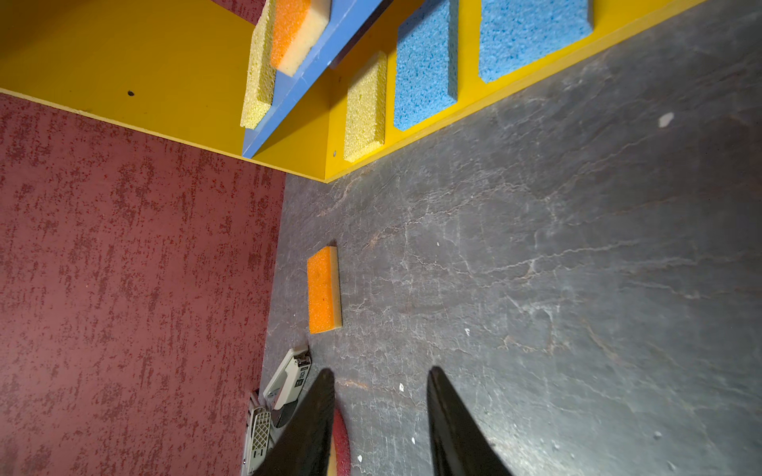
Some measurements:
how far left right up down to get on the yellow sponge located at x=366, y=95
a. 15 mm left, then 83 mm up b. 15 mm left, then 83 mm down
a

How far apart are the jaw tips and the orange sponge located at x=324, y=263?
a. 628 mm b. 332 mm
b

How far should I advance the hand so its fingertips are level with the yellow sponge located at x=366, y=95?
a. 652 mm b. 336 mm c. 173 mm
b

